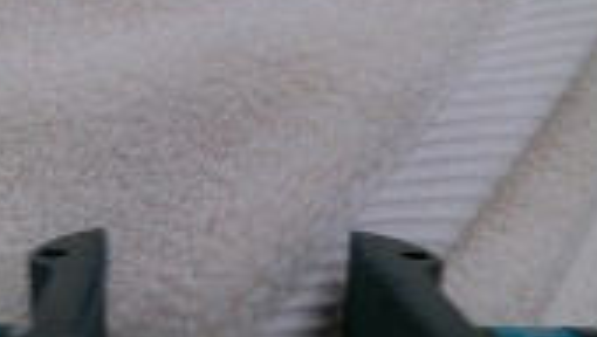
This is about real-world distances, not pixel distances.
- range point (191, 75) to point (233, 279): 5 cm
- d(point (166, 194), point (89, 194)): 1 cm
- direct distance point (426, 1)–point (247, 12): 3 cm
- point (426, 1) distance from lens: 15 cm
